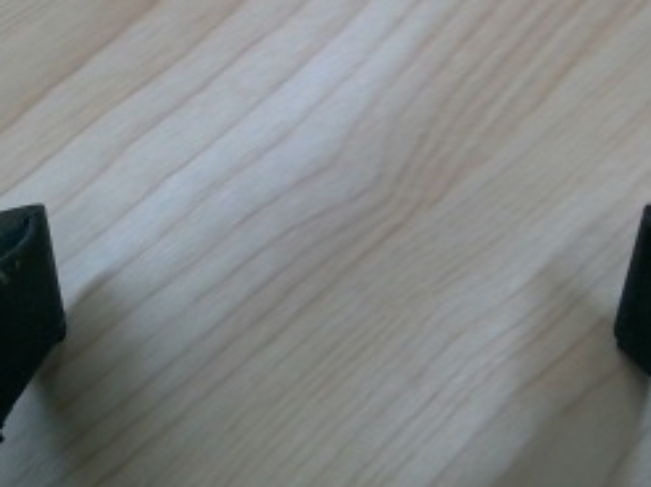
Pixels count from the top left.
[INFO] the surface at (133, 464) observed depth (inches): 3
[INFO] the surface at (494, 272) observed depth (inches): 4
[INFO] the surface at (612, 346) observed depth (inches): 4
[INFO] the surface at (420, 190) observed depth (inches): 4
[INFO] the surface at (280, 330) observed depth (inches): 4
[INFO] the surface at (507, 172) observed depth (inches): 4
